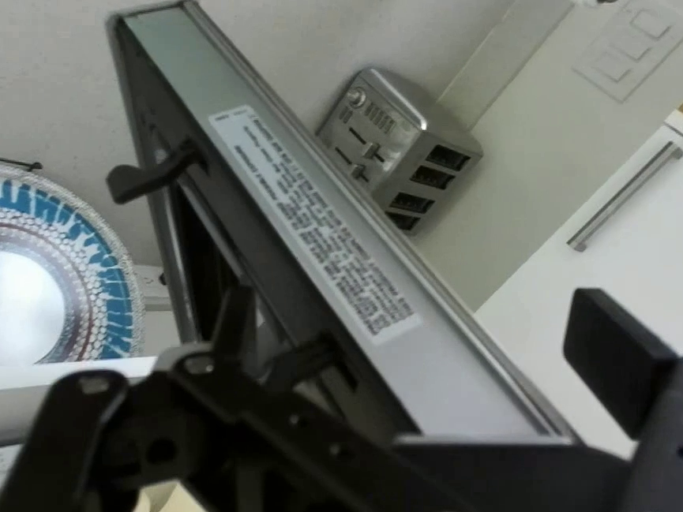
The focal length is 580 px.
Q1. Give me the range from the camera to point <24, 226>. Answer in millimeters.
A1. 824 mm or so.

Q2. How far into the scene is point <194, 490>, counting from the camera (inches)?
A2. Close to 4.4 in.

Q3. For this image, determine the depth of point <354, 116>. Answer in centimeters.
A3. Around 108.4 cm.

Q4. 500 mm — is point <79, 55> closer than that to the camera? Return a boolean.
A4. False

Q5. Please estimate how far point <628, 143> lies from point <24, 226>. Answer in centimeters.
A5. About 103.5 cm, straight-line.

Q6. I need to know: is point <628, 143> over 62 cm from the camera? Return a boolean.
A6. True

